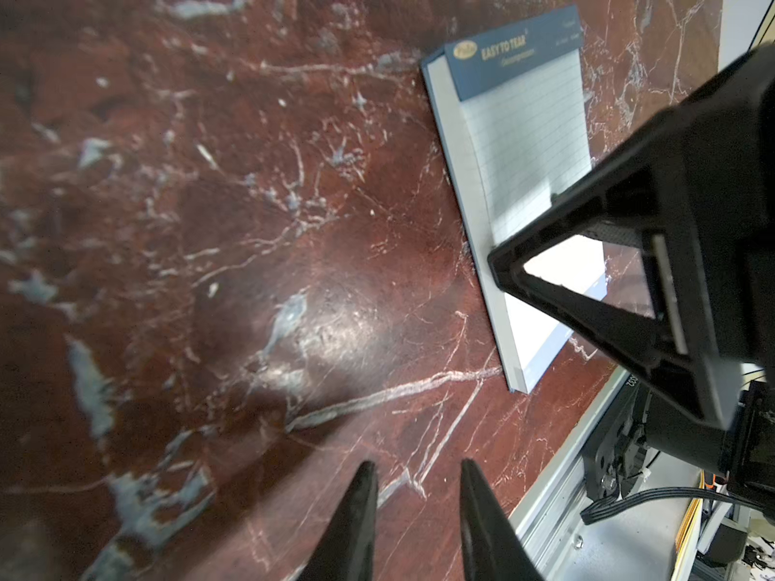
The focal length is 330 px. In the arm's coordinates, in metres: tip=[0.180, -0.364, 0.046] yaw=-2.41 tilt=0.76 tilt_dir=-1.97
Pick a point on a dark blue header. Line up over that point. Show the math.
Dark blue header: pixel (487, 59)
Spot straight below the gripper: (361, 426)
Offset right in the picture ≈ 0.051 m
Offset up in the picture ≈ 0.125 m
Picture right, in the arm's axes = (cos(yaw), sin(yaw)) = (cos(-2.41), sin(-2.41)) = (-0.744, -0.668)
Picture up, in the arm's axes = (-sin(yaw), cos(yaw)) = (0.668, -0.744)
Move = offset right * picture right + offset up * picture up = 0.051 * (-0.744, -0.668) + 0.125 * (0.668, -0.744) = (0.046, -0.127) m
Goal = tip + move = (0.180, -0.364) + (0.046, -0.127) = (0.226, -0.491) m
Length of the move = sqrt(0.046^2 + (-0.127)^2) = 0.135 m
Lined up before the move (within 0.02 m)? 0.135 >= 0.02, so no
